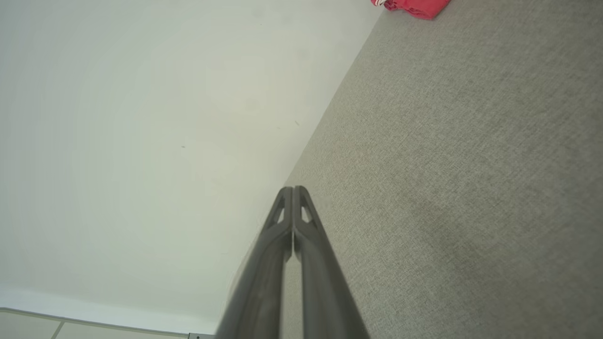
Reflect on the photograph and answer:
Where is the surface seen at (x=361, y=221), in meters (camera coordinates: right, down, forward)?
(0.060, 0.036, 0.237)

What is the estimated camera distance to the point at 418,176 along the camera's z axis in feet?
0.635

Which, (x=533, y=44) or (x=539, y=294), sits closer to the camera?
(x=539, y=294)

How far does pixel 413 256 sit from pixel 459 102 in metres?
0.126

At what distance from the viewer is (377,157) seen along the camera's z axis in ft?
0.829

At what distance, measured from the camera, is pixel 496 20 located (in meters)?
0.175

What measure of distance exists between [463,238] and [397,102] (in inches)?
6.43

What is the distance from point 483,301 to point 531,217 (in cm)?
5.3

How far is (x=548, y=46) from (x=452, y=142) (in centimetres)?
7.8

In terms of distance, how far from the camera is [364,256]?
21.5cm

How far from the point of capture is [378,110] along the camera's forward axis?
0.919ft

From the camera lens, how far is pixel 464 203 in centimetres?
15.3

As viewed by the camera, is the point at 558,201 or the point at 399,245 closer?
the point at 558,201

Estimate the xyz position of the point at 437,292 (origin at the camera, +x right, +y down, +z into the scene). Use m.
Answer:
(0.088, 0.069, 0.150)

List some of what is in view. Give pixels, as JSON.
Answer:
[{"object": "garment", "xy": [412, 5]}]

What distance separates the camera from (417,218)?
0.181 m

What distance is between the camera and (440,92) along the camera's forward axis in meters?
0.202

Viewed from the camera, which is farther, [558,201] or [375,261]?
[375,261]
